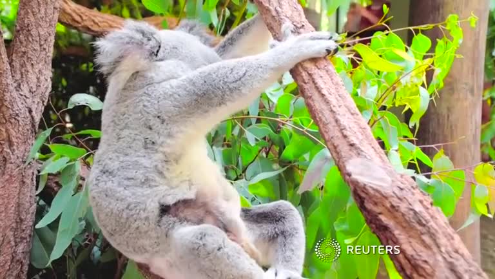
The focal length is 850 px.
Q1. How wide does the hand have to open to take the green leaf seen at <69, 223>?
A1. I'd say 0.04 m.

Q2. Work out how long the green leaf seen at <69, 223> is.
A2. About 0.14 m.

